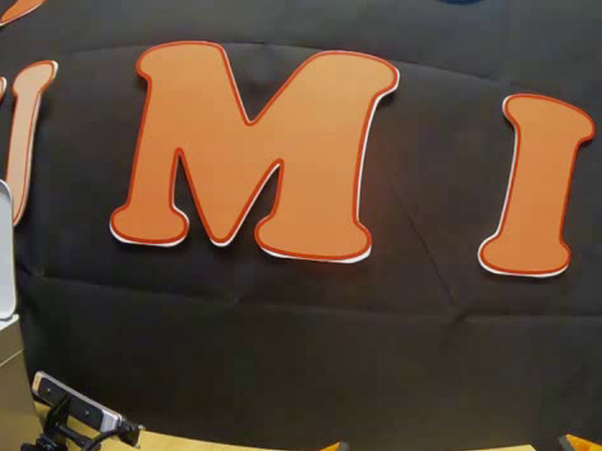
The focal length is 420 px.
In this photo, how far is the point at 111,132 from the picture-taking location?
1.811ft

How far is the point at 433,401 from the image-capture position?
0.566 m

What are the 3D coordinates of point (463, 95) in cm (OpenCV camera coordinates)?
(21.6, -21.7, 52.5)

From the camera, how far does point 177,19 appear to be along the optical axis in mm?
547

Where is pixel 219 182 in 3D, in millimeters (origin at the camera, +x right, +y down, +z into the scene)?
(-111, -65, 539)

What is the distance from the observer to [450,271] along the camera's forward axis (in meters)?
0.538

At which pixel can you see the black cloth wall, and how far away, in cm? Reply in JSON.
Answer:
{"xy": [439, 331], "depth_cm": 54.9}

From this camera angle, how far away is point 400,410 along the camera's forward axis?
572mm

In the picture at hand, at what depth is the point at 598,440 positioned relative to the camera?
523 mm

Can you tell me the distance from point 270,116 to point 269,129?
2.0 cm

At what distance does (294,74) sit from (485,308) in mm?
467

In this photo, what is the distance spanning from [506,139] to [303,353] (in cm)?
45.7

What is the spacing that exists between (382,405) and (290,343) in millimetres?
187

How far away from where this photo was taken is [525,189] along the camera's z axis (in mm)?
520

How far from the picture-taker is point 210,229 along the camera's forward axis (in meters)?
0.545
